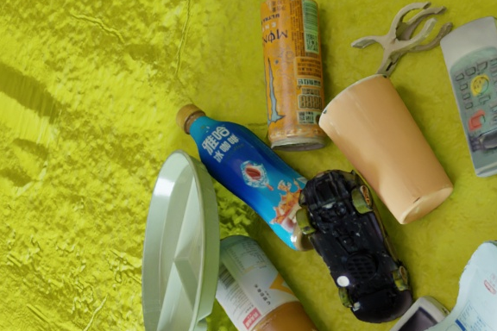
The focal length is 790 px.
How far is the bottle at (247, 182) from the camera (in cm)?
81.5
